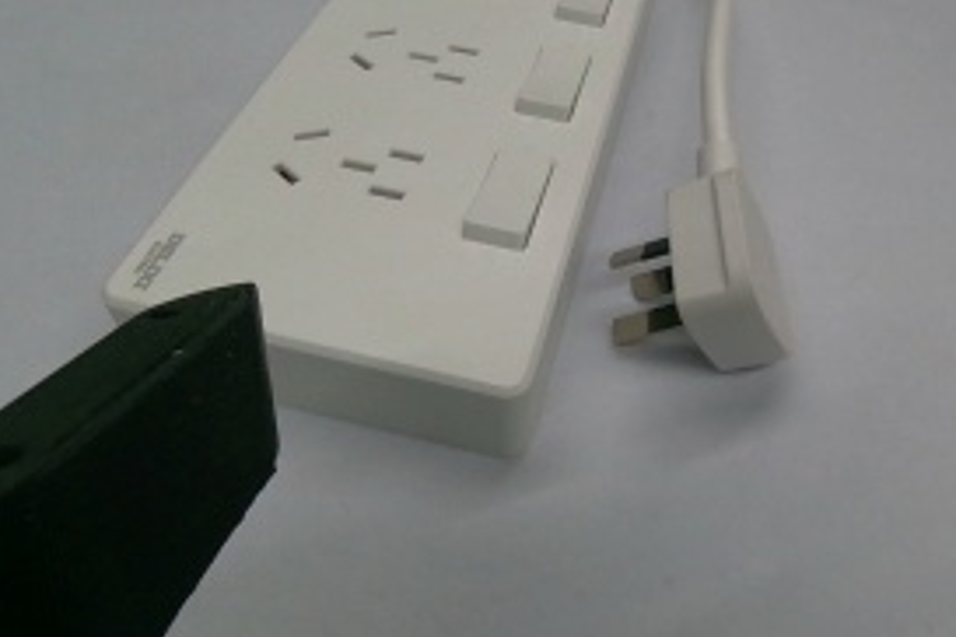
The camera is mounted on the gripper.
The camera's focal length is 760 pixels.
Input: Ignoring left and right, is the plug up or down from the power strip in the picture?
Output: down
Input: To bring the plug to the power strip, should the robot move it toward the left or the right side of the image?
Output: left
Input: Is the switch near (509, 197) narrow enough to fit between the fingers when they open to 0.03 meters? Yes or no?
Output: yes
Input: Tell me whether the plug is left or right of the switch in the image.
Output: right
